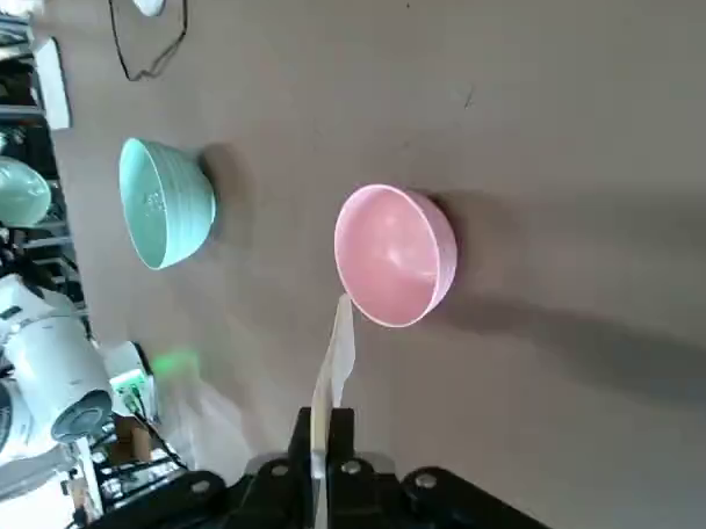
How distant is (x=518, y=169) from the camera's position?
331 mm

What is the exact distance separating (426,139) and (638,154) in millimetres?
165

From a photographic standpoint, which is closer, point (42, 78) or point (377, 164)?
point (377, 164)

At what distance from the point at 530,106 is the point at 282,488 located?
30.4 cm

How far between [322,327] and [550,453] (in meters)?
0.293

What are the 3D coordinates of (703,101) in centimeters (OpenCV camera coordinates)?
(19.2, -9.0, 24.5)

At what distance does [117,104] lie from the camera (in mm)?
968

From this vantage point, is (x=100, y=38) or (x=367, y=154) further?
(x=100, y=38)

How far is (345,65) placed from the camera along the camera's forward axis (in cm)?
44.1

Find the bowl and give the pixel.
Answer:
(388, 255)

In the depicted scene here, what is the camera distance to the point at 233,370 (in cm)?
79.1

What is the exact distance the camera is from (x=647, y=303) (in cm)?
28.4

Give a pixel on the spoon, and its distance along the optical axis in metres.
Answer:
(336, 360), 0.173 metres

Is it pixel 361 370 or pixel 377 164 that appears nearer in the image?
pixel 377 164

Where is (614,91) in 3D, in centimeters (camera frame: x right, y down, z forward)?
(16.1, -10.7, 27.5)

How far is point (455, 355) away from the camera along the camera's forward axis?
0.408 meters

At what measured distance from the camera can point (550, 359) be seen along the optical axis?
0.340 m

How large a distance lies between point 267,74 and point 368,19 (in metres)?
0.178

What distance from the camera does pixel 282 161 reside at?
1.815 feet
